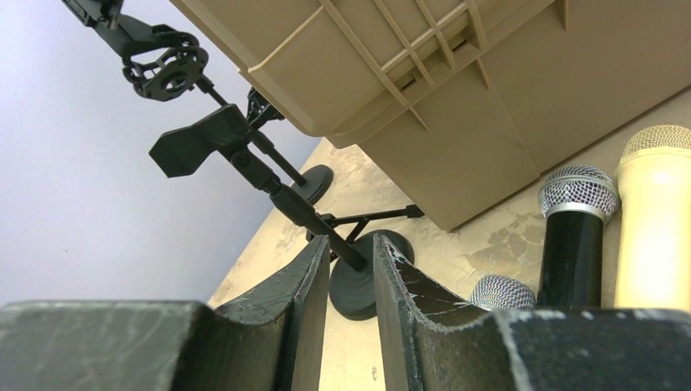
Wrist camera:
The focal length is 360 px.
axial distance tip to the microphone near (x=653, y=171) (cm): 8
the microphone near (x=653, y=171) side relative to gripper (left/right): right
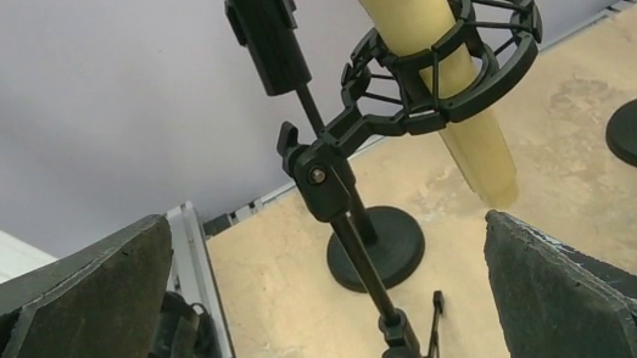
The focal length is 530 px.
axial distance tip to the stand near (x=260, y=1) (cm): 24
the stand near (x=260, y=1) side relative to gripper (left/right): left
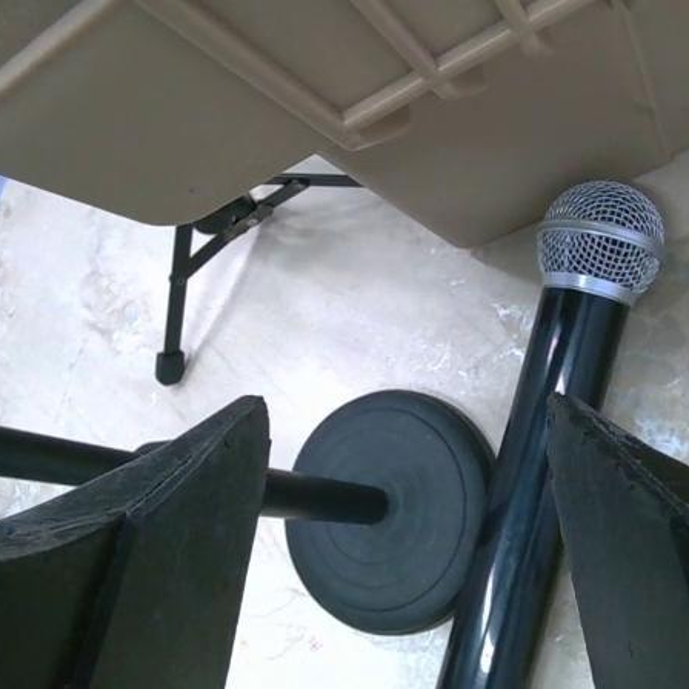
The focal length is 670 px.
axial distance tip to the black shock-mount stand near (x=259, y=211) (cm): 23
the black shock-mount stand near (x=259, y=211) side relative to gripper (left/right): left
